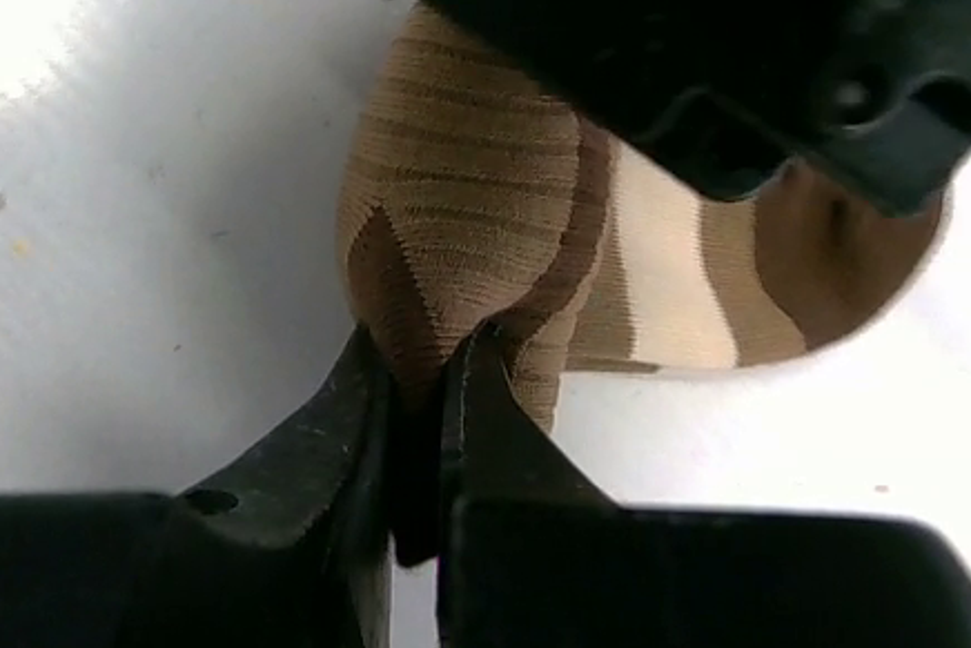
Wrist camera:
what sideways move puts the gripper in line with the brown-and-tan striped sock at (x=493, y=208) in cm? Return JSON. Count right as positive.

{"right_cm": 1.0}

